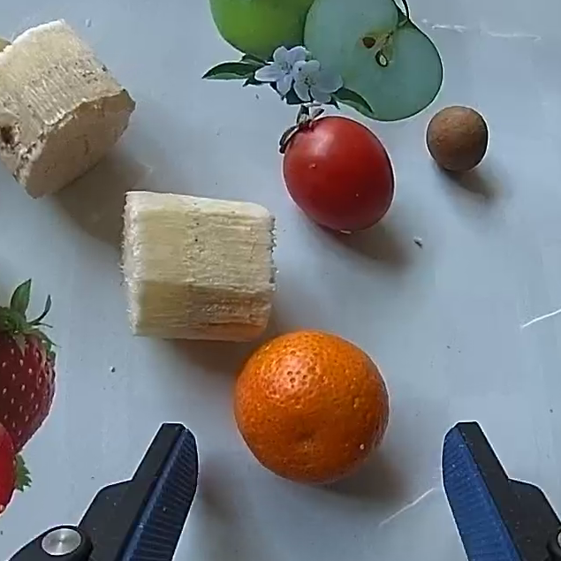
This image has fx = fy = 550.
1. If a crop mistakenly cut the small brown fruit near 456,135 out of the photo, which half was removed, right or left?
right
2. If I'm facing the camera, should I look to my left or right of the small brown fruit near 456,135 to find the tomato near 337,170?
right
